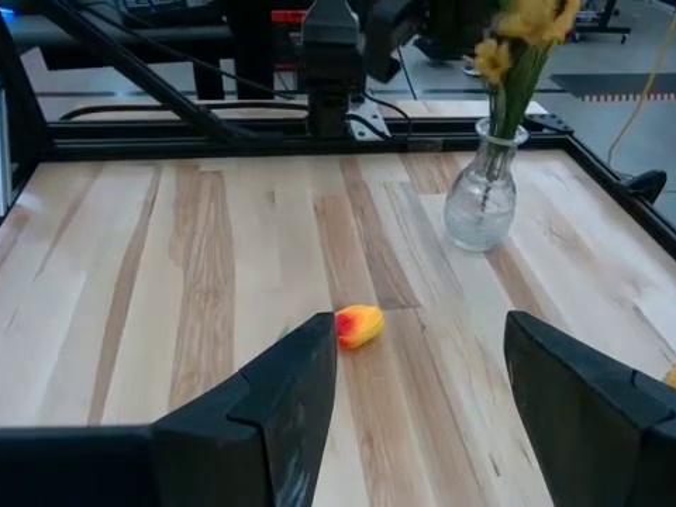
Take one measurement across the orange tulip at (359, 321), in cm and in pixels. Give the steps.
Physical size ≈ 3.3 cm
Edge pixels: (359, 306), (359, 345)
Size in pixels = 345 - 306 = 39 px
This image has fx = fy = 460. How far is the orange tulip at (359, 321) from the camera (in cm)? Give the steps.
Distance = focal length · physical size / size in pixels = 460 · 3.3 / 39 = 38.9 cm
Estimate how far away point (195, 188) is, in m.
0.56
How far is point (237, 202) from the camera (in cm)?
54.1
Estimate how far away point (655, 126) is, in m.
3.12
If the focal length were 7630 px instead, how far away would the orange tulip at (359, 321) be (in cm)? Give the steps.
Distance = focal length · physical size / size in pixels = 7630 · 3.3 / 39 = 645.6 cm
